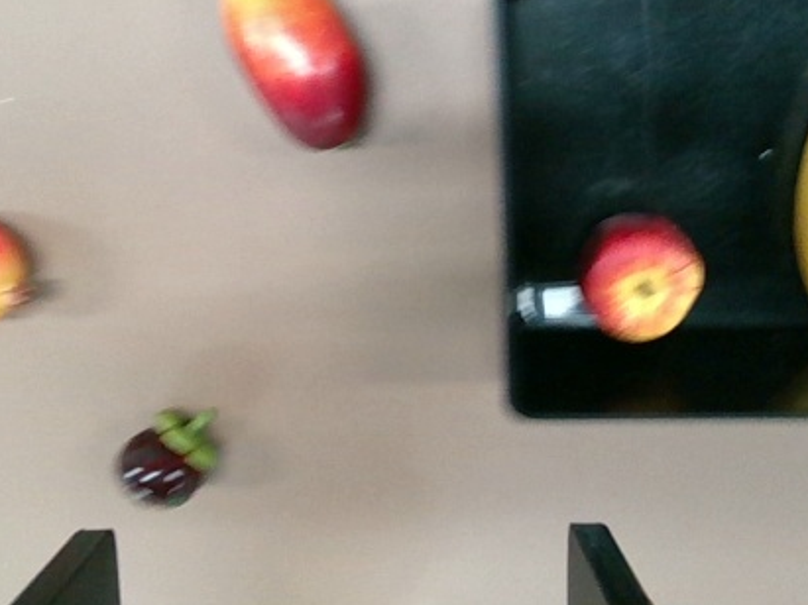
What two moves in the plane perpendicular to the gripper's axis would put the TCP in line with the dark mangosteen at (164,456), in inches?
Left: 5.9 in and down: 4.2 in.
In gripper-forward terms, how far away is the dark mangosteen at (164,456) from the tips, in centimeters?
35.2 cm.
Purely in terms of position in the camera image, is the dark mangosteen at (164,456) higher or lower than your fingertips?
Higher.
